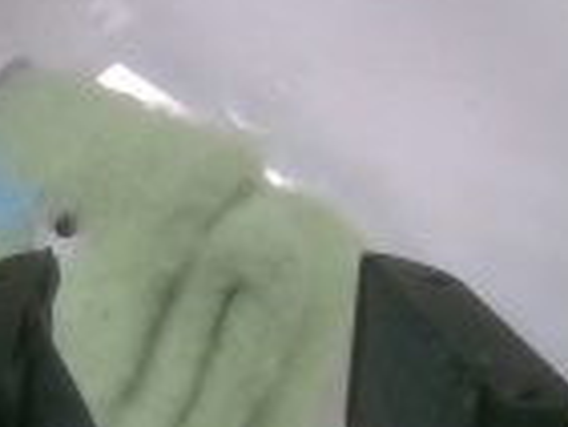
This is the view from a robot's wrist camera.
The spot at x=485, y=18 and the spot at x=461, y=211: distance, in cm? Say it as you would aloud.
Answer: Five centimetres
Quick one: depth of the spot at x=284, y=171, in cm? Say it as you would aloud.
Answer: Twenty-one centimetres
Report the point-to-point distance between the spot at x=445, y=122 and the spot at x=493, y=404. Report lengths in cm. Say it as you would aloud.
Answer: Fourteen centimetres
Is distance camera to the spot at x=191, y=22 smaller than 10 centimetres? True or false?
Answer: False
The spot at x=485, y=18 farther than the spot at x=376, y=267 by, in cm? Say it as you would aloud.
Answer: Twelve centimetres
Is the spot at x=445, y=122 less than 10 centimetres out from the lens? True or false?
Answer: False
Please report the distance between the lens and the spot at x=493, y=404. Report lengths in cm. Say it as you would aloud.
Answer: Seven centimetres
Estimate the true distance between the spot at x=376, y=267 and the spot at x=284, y=171. Report lengths in cm. Say it as you would aloud.
Answer: Eleven centimetres
